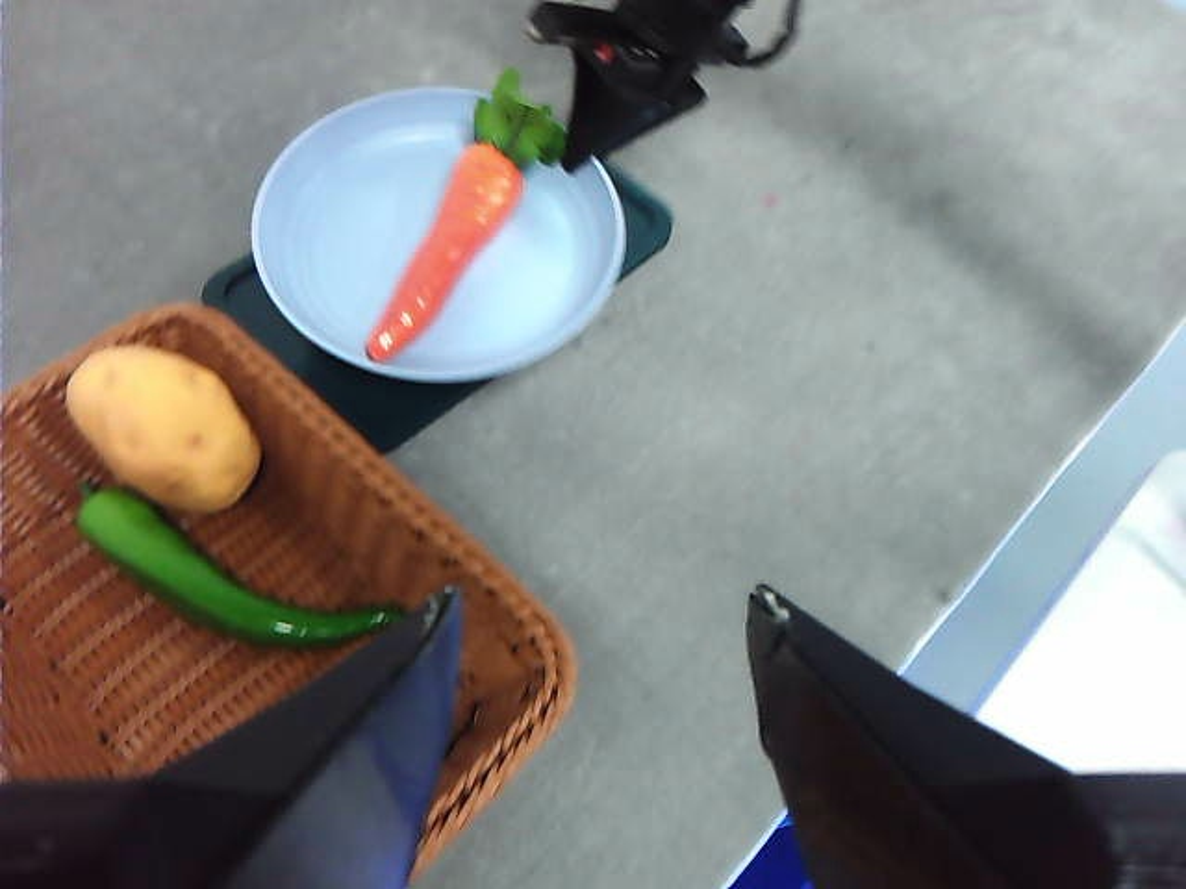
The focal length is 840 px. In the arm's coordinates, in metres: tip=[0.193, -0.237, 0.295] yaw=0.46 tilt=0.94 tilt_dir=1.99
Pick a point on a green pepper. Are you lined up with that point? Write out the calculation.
Green pepper: at (206, 575)
Spot straight below the gripper: (573, 862)
Offset right in the picture ≈ -0.168 m
Offset up in the picture ≈ 0.110 m
Picture right, in the arm's axes = (cos(yaw), sin(yaw)) = (cos(0.46), sin(0.46)) = (0.896, 0.444)
Picture up, in the arm's axes = (-sin(yaw), cos(yaw)) = (-0.444, 0.896)
Move = offset right × picture right + offset up × picture up = -0.168 × (0.896, 0.444) + 0.110 × (-0.444, 0.896) = (-0.199, 0.024) m
Target = tip + move = (0.193, -0.237) + (-0.199, 0.024) = (-0.006, -0.213) m
Distance to move = √((-0.199)² + 0.024²) = 0.200 m
Lined up (within 0.02 m)? 0.200 ≥ 0.02, so no
